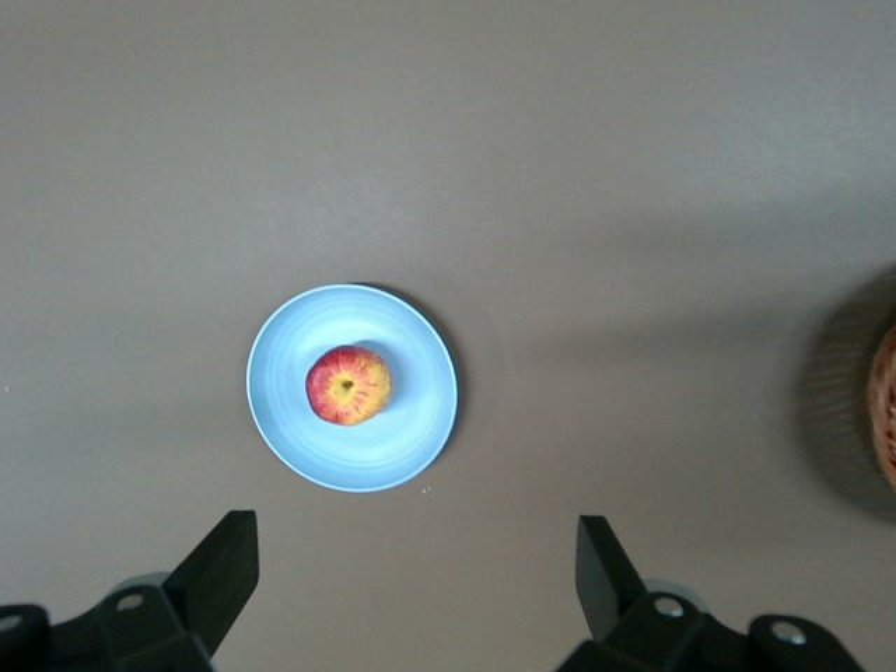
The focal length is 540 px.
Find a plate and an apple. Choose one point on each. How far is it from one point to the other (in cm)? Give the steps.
Plate: at (378, 454), depth ≈ 52.5 cm
Apple: at (350, 381), depth ≈ 46.8 cm
Difference in the image plane ≈ 7.6 cm
Depth difference = 52.5 − 46.8 = 5.7 cm
Distance = √(difference in the image plane² + depth difference²) = √(7.6² + 5.7²) = 9.5 cm
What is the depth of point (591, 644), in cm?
8.8
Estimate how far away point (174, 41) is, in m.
0.478
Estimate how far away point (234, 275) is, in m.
0.515
